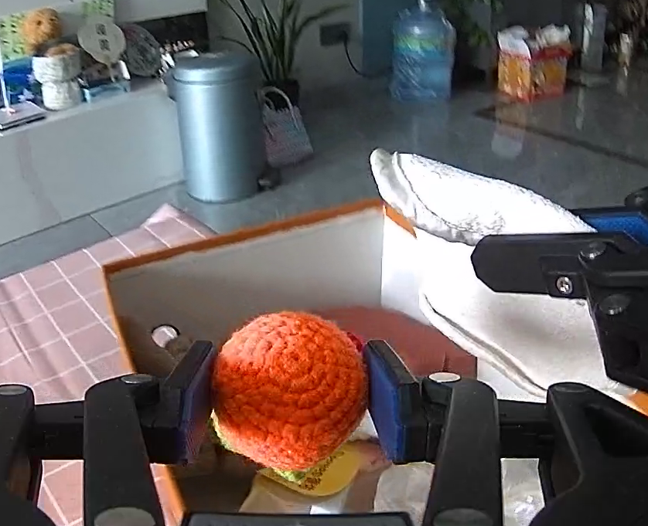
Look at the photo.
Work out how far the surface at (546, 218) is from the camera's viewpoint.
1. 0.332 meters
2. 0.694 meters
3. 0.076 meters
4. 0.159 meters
4
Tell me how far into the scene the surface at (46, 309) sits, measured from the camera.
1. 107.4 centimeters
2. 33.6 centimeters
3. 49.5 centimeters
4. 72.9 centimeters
3
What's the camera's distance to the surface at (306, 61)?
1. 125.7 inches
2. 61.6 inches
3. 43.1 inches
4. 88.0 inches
4
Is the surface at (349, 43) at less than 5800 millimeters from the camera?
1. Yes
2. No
1
